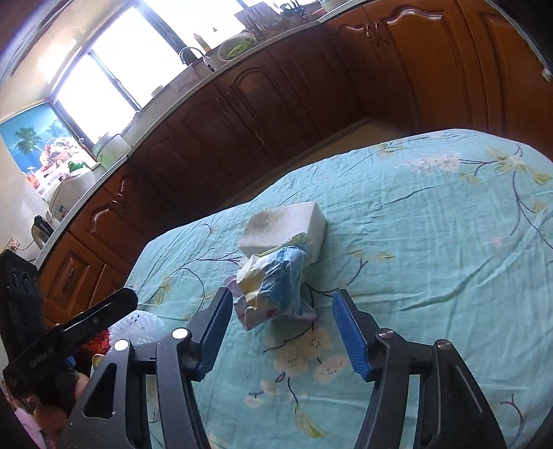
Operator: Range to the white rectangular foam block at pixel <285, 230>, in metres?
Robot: 0.183 m
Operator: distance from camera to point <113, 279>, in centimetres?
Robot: 66.3 cm
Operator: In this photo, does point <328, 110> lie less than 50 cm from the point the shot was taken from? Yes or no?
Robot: No
